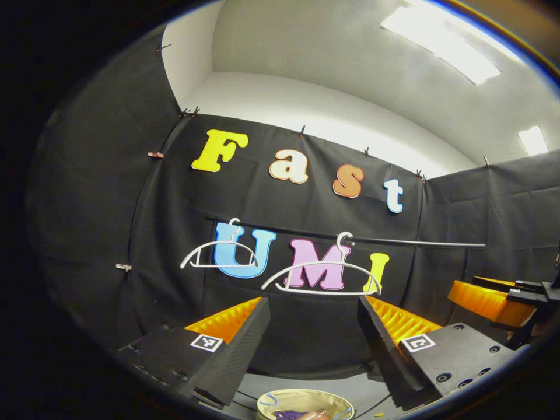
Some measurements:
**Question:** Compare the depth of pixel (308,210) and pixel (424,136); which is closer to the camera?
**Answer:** pixel (308,210)

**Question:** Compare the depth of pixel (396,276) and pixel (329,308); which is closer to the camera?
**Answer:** pixel (329,308)

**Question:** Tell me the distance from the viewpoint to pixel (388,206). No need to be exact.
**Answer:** 43 in

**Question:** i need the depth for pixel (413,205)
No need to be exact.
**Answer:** 43 in

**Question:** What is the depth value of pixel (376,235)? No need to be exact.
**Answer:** 41 in

